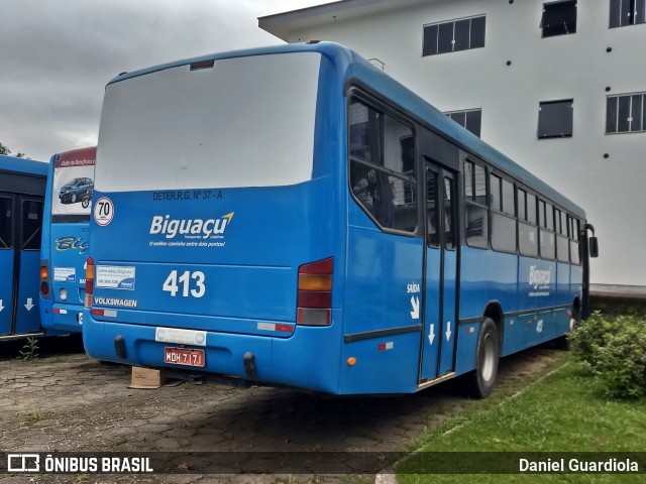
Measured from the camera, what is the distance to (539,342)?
10.1m

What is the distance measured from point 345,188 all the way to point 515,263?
4.85 metres

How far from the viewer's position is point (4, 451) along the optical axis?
4.88 metres

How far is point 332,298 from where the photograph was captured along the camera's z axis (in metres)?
4.37

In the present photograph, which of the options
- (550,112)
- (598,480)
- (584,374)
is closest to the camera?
(598,480)

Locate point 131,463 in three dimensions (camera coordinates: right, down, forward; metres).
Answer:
(-1.48, 1.71, 4.65)

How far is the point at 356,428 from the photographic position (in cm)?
588

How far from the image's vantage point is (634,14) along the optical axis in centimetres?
1869

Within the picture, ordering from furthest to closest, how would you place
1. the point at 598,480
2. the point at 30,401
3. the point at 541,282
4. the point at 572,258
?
the point at 572,258, the point at 541,282, the point at 30,401, the point at 598,480

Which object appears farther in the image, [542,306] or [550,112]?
[550,112]

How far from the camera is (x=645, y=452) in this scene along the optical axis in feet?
15.2

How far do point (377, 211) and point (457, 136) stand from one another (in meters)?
2.23

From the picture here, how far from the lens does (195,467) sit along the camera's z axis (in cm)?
463

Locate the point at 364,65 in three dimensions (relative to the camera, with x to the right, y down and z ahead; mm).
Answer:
(340, -1438, 4887)

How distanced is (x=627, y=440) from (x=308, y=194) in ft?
10.9

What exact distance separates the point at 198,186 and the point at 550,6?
18877 millimetres

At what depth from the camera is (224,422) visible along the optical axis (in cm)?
588

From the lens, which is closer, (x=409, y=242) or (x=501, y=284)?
(x=409, y=242)

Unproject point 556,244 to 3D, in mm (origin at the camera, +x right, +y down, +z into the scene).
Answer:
(4321, 47, 11133)

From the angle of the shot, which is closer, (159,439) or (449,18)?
(159,439)

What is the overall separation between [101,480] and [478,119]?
755 inches

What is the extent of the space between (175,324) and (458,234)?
3.24m

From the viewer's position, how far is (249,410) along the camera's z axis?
6.37m
